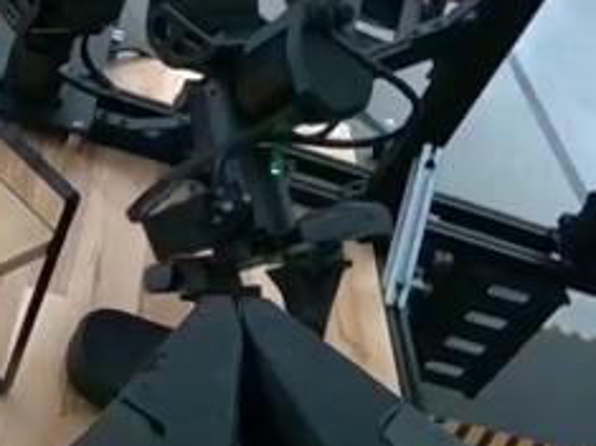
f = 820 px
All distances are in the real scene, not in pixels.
The vector from point [196, 416] to point [582, 165] has a length of 3.41 meters.
Point [196, 183] appears at a camera distance of 0.54 meters.
The estimated depth of point [587, 44] from the camera is 4.34 meters.
Point [582, 165] sits deeper in the scene than point [196, 416], by 3.23 meters.
Measured from the camera, point [549, 201] is 3.00 meters away.
The direct distance between point [549, 201] and point [475, 181] works out to 0.31 meters.
The 3D distance between point [196, 183] and point [107, 262] comes to 0.16 meters.
